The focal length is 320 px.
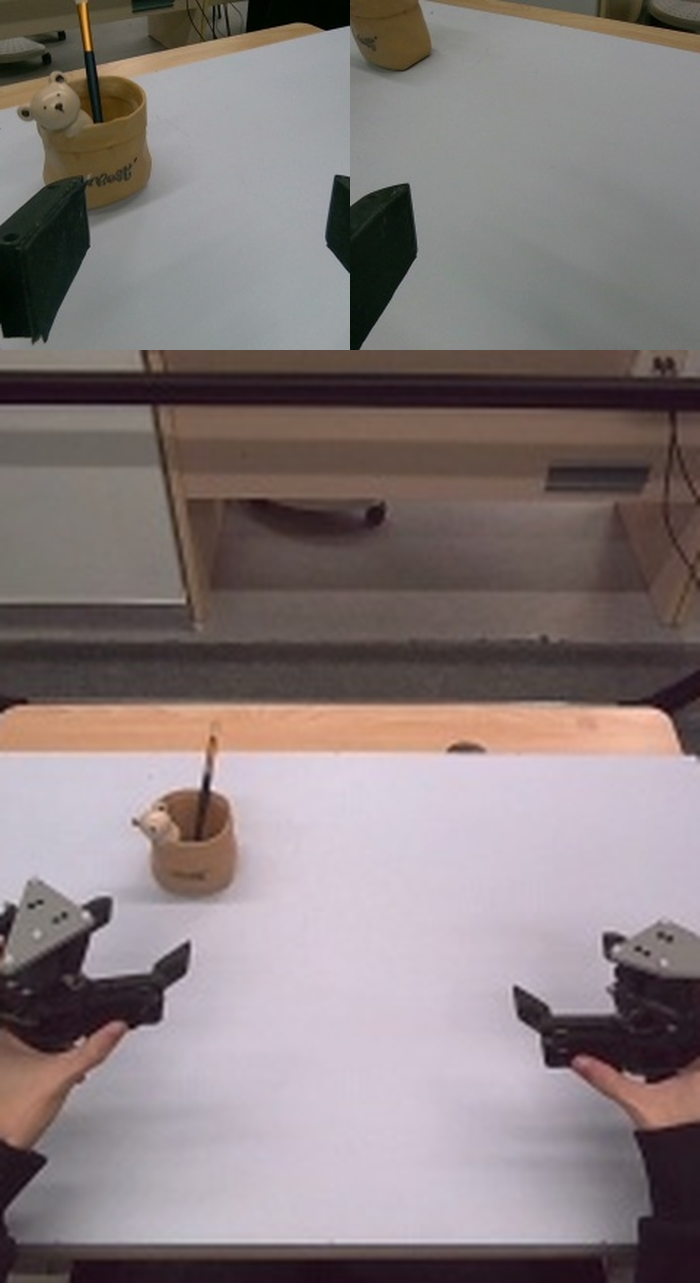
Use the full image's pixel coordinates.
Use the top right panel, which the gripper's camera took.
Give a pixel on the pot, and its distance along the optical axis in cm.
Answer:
[387,32], 32.6 cm

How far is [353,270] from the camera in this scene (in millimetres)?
67

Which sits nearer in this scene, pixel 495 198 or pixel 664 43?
pixel 495 198

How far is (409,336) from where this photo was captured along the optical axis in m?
0.162

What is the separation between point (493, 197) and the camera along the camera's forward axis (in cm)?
22.0

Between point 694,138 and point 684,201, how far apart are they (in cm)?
6.9

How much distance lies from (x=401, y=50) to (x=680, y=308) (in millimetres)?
344

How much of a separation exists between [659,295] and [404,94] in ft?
0.945

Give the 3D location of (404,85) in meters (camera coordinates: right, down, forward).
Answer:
(-0.126, -0.094, 0.335)

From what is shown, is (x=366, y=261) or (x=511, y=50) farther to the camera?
(x=511, y=50)

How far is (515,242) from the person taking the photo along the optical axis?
0.194 m

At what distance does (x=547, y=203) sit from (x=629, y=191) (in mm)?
56

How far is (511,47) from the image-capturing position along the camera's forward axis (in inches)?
14.86

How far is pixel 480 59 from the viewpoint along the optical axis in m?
0.364

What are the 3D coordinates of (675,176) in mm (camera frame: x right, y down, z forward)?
(107, 2, 220)

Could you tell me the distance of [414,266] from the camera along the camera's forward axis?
18.8 cm

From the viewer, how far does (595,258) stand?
18.2 centimetres

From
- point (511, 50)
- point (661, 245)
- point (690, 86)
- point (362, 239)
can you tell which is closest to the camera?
point (362, 239)
